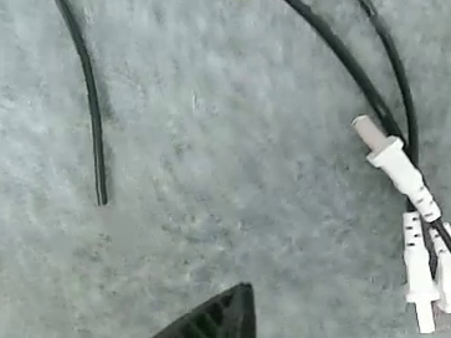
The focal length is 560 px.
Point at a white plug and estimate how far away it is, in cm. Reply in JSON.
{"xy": [421, 291], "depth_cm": 24.1}
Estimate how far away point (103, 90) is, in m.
0.220
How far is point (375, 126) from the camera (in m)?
0.246
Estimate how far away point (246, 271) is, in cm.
24.3
